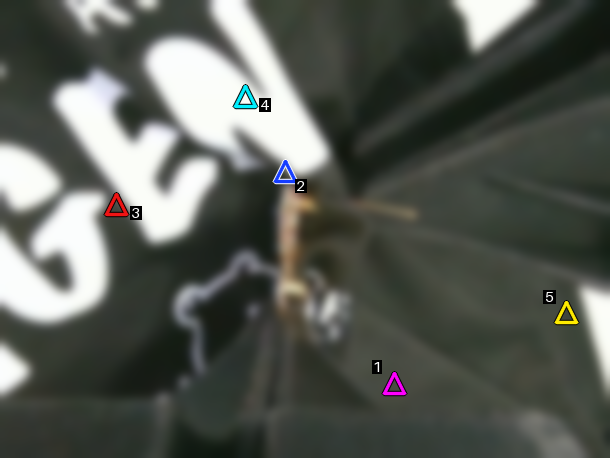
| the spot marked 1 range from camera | 7.9 in |
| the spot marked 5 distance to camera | 11.0 in |
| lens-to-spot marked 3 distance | 5.1 in |
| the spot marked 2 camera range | 5.0 in |
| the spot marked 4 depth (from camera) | 4.8 in |
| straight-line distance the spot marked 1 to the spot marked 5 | 5.4 in |
